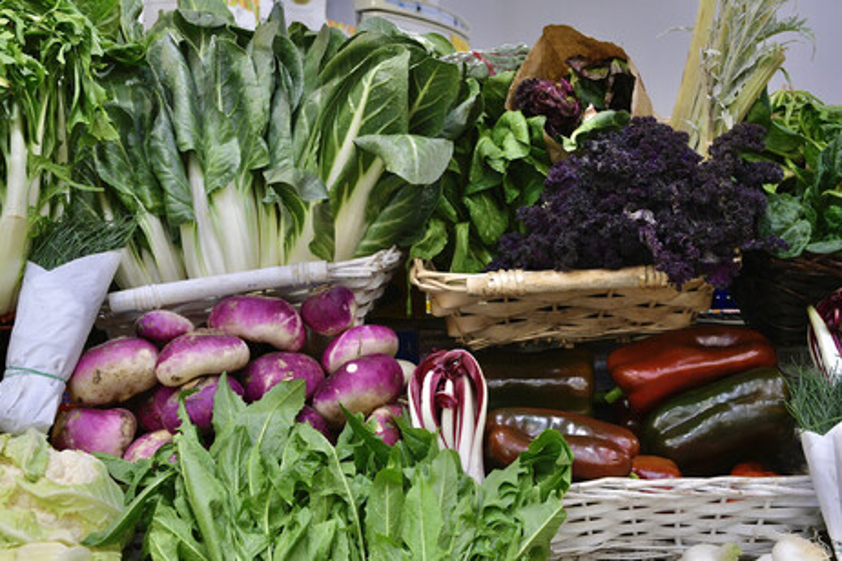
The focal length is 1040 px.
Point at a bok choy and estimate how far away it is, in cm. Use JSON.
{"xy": [359, 139], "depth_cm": 107.5}
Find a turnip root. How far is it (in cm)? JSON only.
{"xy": [259, 321], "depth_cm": 102.7}
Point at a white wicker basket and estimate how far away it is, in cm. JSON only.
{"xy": [250, 281], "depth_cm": 106.8}
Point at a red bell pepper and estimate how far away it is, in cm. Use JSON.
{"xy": [686, 361], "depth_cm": 112.7}
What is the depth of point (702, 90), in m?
1.139
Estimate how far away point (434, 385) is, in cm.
99.2
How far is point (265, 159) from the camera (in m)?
1.107
